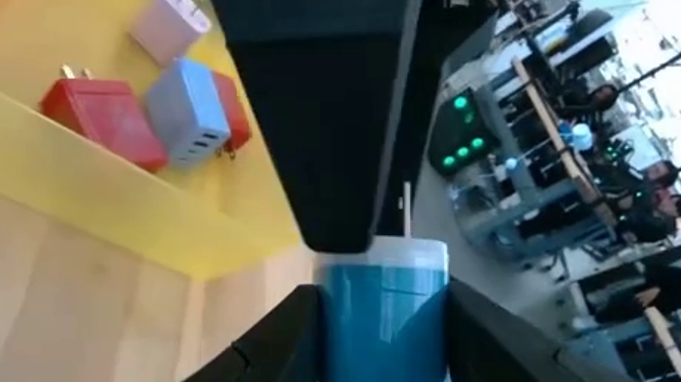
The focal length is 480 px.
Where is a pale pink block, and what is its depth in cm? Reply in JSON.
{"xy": [170, 24], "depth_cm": 34.6}
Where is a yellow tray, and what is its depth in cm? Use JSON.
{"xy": [42, 14], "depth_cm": 30.5}
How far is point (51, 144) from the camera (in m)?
0.202
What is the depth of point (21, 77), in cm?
27.1
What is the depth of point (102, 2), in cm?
35.4
